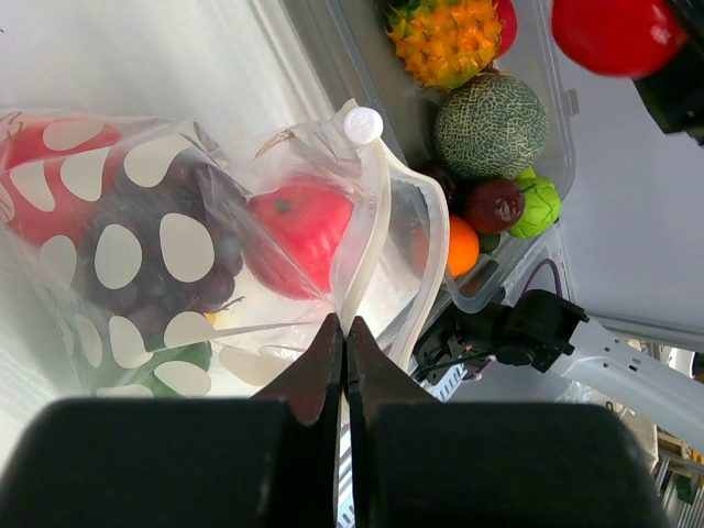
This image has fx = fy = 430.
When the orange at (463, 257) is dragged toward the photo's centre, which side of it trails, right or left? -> right
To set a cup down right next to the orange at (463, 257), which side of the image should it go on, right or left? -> right
